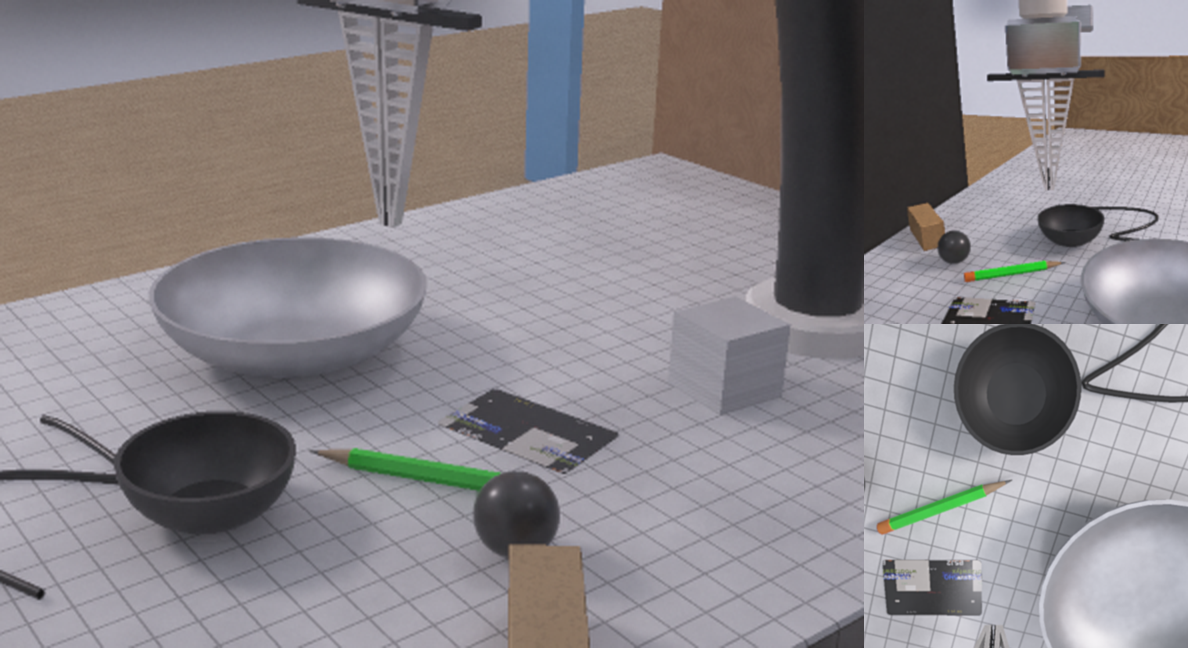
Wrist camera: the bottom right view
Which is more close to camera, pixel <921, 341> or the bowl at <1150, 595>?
That would be pixel <921, 341>.

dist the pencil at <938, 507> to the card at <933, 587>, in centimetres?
That's roughly 7.7cm.

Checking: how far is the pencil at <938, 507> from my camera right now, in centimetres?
Approximately 25.4cm.

